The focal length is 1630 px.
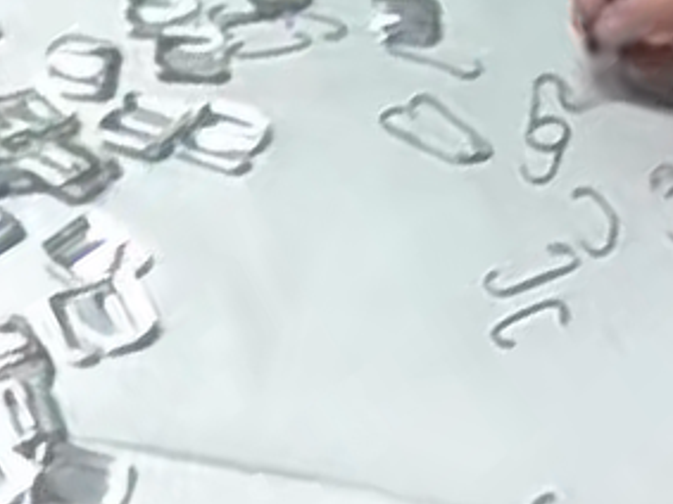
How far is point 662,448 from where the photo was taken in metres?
0.560

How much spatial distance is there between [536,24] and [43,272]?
259 millimetres

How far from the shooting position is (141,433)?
1.818 ft

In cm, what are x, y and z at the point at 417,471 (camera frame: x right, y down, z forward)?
(2.8, 7.5, 55.4)

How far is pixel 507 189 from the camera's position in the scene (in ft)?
2.167

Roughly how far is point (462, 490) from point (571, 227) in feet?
0.457

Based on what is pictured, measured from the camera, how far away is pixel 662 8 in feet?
2.262

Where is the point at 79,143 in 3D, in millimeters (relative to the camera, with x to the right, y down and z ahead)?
(-103, -43, 655)

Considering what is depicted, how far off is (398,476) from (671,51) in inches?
10.01

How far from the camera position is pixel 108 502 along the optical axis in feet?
1.720

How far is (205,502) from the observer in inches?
21.01

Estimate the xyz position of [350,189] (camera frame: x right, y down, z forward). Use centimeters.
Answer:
(0.6, -2.5, 65.3)

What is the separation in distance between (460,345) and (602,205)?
0.099 m

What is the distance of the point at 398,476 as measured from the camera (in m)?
0.553

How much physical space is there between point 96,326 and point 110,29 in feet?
0.581

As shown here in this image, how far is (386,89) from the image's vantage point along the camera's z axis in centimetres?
69.8

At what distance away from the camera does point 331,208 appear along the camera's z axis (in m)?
0.644

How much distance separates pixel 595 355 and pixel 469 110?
0.144 metres
